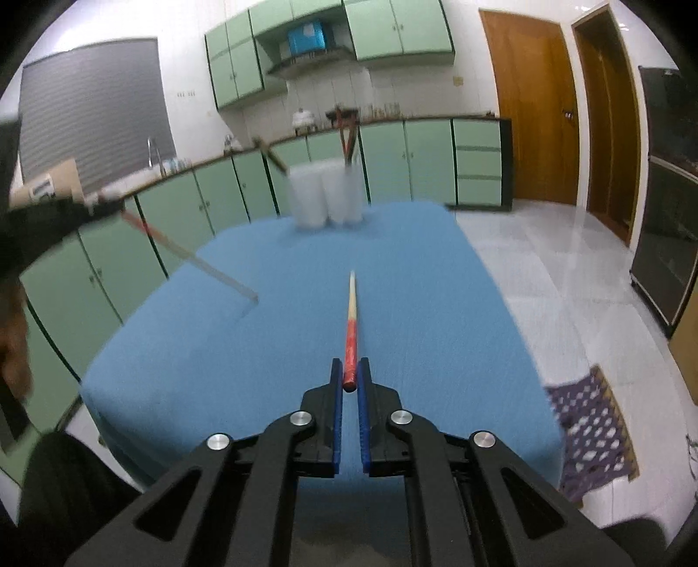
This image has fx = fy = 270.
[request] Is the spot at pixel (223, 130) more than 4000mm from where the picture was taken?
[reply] nope
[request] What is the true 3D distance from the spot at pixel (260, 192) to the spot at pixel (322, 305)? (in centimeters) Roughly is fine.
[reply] ~231cm
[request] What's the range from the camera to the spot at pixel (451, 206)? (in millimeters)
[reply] ~2002mm
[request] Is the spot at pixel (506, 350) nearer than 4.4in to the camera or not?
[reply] nope
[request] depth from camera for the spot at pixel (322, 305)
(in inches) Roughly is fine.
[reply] ~12in
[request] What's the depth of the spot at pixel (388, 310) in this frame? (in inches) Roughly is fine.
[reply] ~11in
